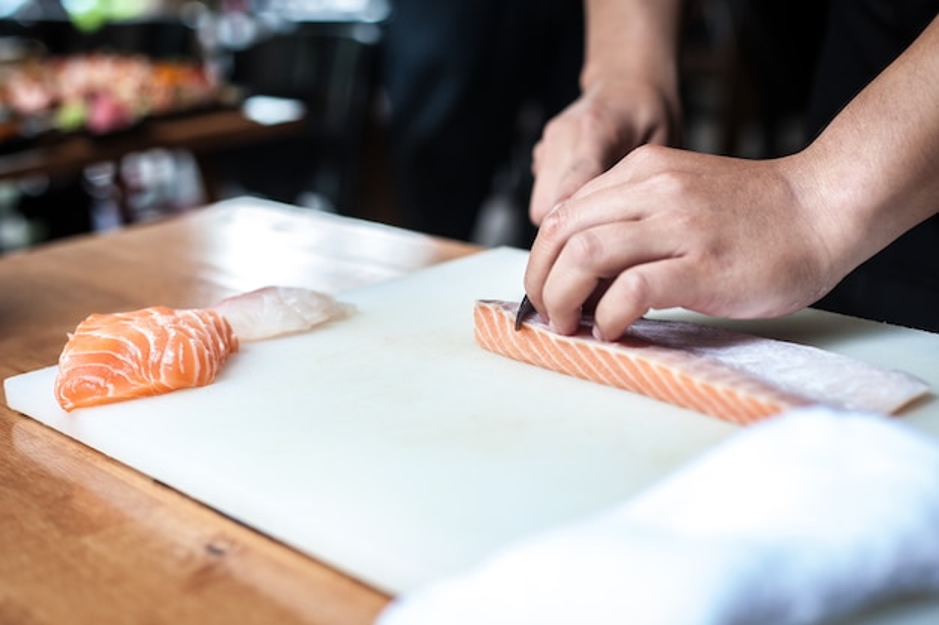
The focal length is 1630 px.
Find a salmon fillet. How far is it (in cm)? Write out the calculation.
Location: (699, 367)
Endpoints: (479, 336), (920, 394)
Span in pixels = sqrt((920 - 479)^2 + (394 - 336)^2) = 445 px
Real span ≈ 19.2 cm
Distance = focal length * real span / span in pixels = 1630 * 19.2 / 445 = 70.3 cm
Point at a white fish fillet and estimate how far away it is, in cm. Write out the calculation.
Location: (279, 311)
Endpoints: (212, 309), (353, 308)
Span in pixels = sqrt((353 - 212)^2 + (309 - 308)^2) = 141 px
Real span ≈ 6.9 cm
Distance = focal length * real span / span in pixels = 1630 * 6.9 / 141 = 79.8 cm
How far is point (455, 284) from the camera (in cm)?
89.7
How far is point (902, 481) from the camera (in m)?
0.560
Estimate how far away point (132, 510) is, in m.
0.644
